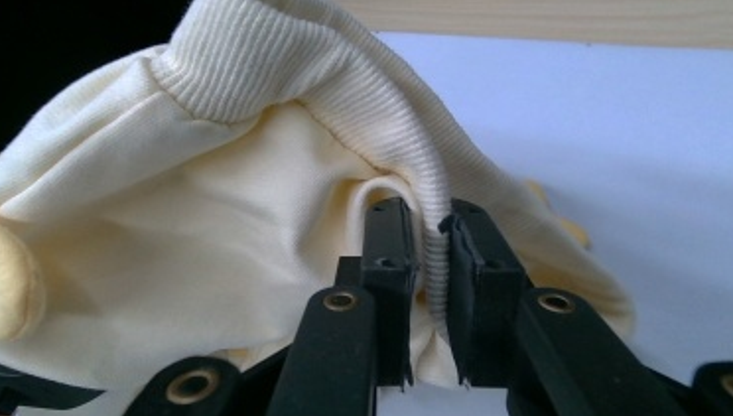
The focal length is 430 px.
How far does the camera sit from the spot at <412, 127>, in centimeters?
About 10.0 cm.
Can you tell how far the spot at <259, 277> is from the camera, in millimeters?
129 mm from the camera.
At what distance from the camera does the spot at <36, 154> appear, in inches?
Close to 3.6 in.
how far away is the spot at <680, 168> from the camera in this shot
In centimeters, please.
It's 19.2 cm away.
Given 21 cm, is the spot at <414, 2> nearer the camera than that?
Nope
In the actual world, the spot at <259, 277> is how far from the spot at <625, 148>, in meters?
Estimated: 0.190 m.
